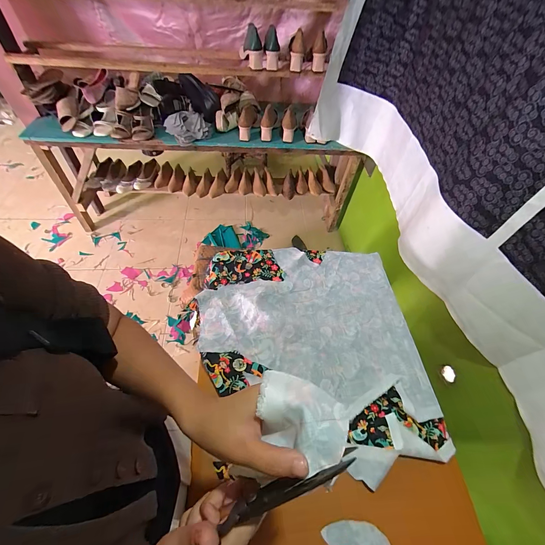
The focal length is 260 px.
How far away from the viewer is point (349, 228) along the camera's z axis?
65.14 inches

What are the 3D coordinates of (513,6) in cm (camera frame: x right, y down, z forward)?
(51.8, -57.0, 56.6)

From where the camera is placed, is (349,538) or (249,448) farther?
(349,538)

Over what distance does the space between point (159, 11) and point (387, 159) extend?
112.0 centimetres

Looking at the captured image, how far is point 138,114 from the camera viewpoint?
1.181 m

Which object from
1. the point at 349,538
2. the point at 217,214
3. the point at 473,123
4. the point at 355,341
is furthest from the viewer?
the point at 217,214

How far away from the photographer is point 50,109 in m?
1.133

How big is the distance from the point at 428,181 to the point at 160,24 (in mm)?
1306

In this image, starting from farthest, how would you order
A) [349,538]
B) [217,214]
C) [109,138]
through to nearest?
1. [217,214]
2. [109,138]
3. [349,538]

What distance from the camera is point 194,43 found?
121.1 cm

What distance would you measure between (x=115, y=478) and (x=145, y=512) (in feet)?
0.312

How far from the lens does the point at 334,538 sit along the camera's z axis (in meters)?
0.415

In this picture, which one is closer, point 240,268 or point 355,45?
point 240,268

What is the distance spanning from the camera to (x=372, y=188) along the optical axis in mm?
1386

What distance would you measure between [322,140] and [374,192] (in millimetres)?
404

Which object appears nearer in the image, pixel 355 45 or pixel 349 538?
pixel 349 538

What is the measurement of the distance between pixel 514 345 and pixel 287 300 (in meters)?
0.564

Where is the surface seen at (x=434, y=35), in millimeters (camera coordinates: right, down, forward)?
(508, -743, 827)

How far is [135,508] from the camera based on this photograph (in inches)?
10.39

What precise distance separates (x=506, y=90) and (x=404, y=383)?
65.9 cm

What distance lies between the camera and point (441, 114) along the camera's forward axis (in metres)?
0.790

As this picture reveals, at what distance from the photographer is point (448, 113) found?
0.752 m

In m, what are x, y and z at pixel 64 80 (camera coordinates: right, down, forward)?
(-0.975, -0.899, 1.234)
